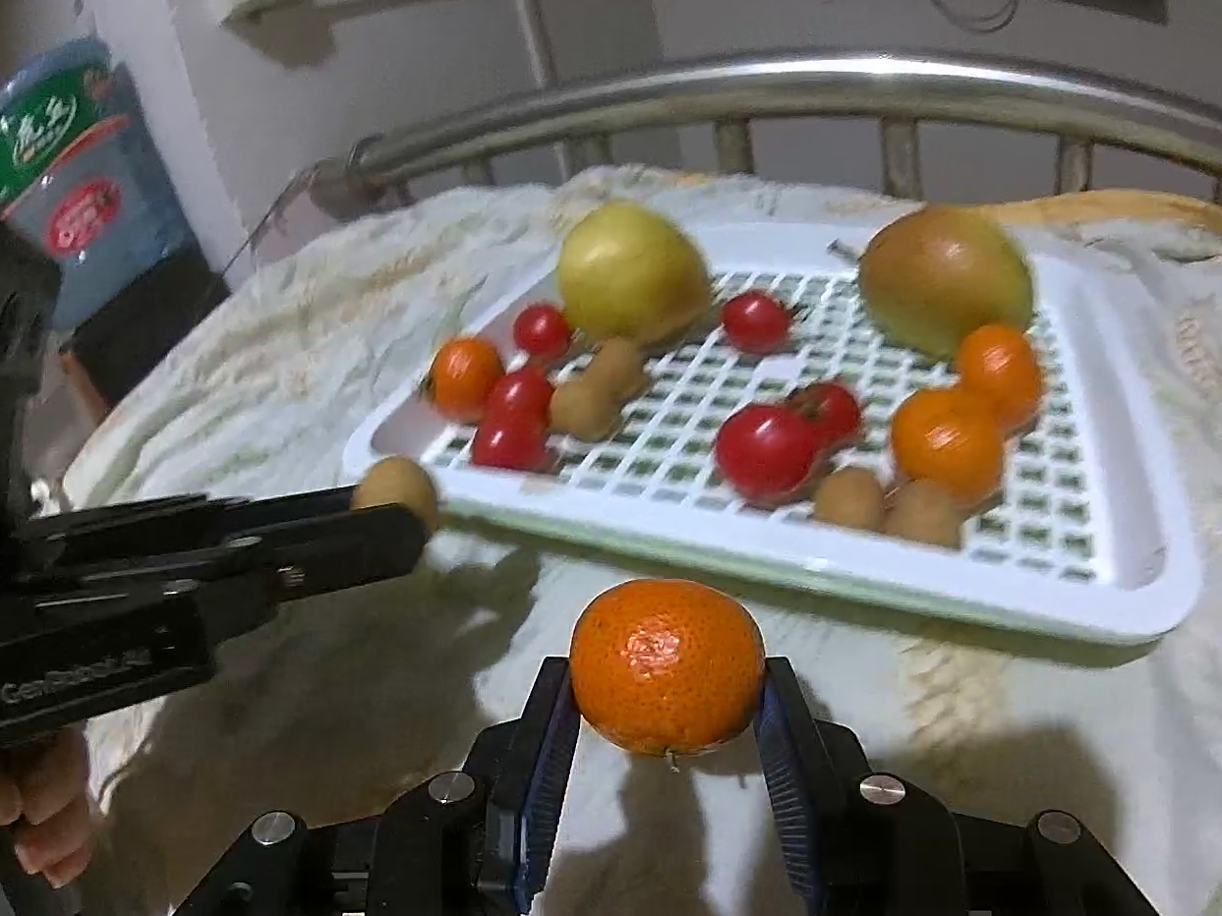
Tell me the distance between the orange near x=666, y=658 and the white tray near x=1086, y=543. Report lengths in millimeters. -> 155 millimeters.
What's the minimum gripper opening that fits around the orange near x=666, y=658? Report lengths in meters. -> 0.035 meters.
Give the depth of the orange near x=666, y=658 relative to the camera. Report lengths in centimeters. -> 9.9 centimeters.
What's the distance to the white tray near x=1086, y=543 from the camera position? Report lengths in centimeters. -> 16.4 centimeters.
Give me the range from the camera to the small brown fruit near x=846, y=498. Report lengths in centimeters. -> 16.8 centimeters.
